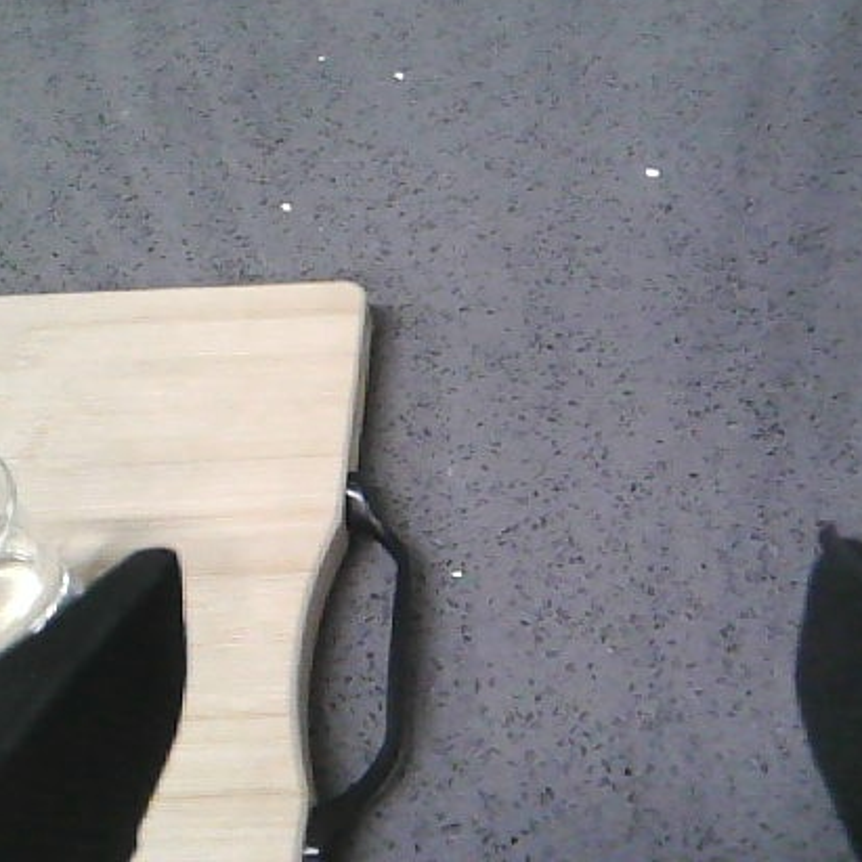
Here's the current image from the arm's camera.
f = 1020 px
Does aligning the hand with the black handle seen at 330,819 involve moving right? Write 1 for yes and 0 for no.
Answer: 0
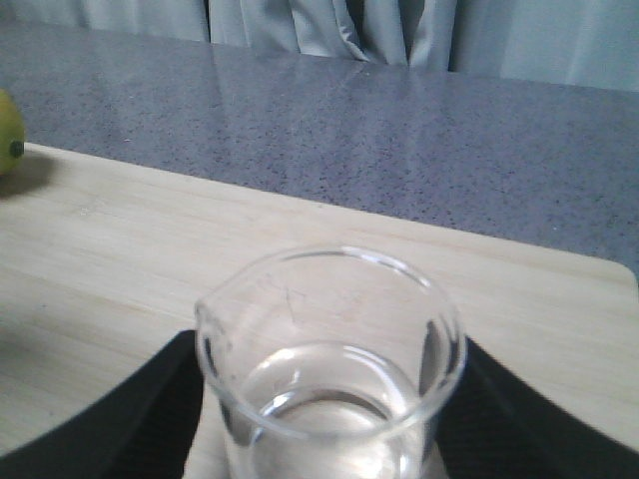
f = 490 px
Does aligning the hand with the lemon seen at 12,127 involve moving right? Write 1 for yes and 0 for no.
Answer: 0
